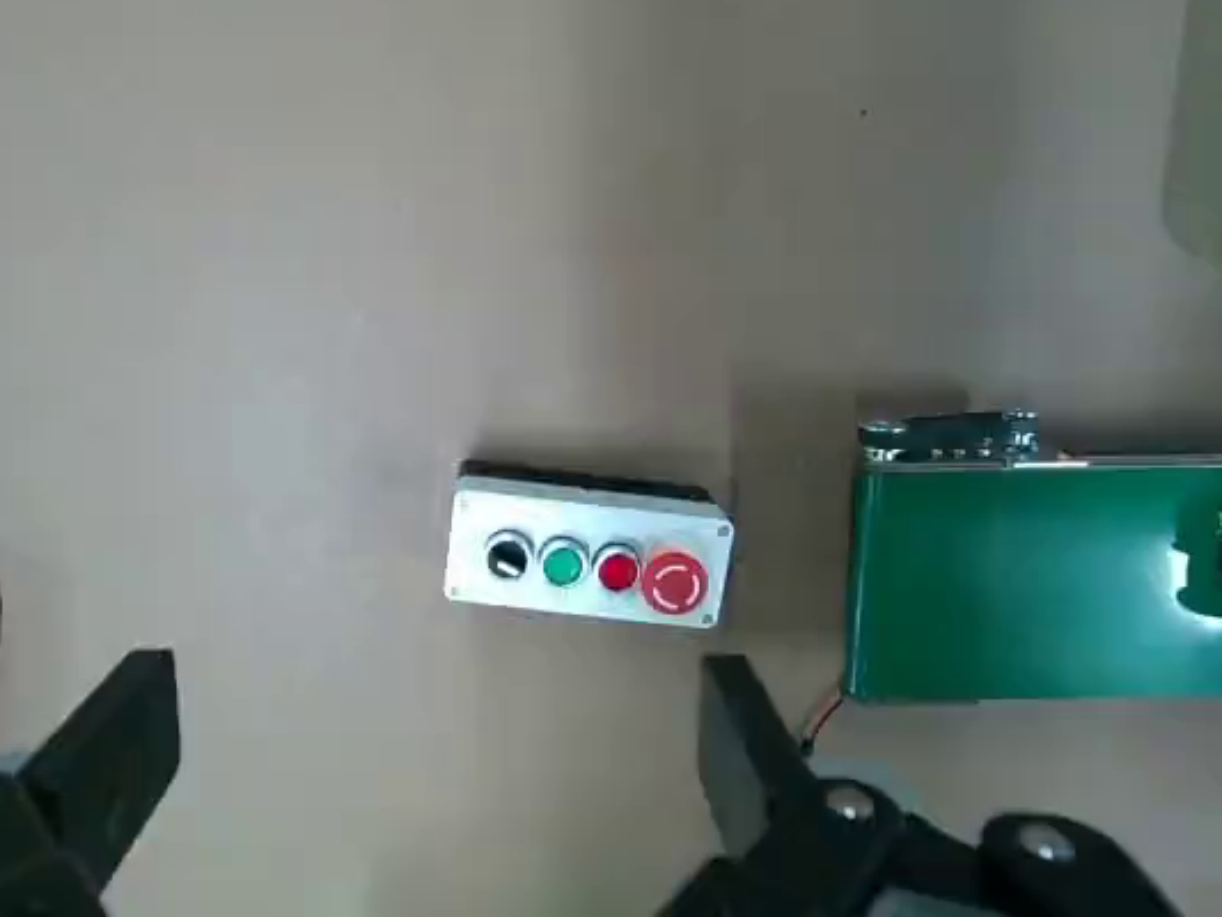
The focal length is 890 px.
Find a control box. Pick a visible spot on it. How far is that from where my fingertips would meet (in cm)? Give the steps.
Where the fingertips would meet: pixel (444, 668), depth ≈ 15.6 cm
Control box: pixel (546, 539), depth ≈ 53.6 cm
Ahead = object depth − fingertip depth = 53.6 − 15.6 = 38.0 cm
Right of the fingertips ≈ 4.1 cm
Down from the fingertips ≈ 4.6 cm
Distance = √(ahead² + right² + down²) = √(38.0² + 4.1² + 4.6²) = 38.5 cm
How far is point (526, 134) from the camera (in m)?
0.558
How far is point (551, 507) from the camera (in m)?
0.536
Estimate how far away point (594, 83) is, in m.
0.553
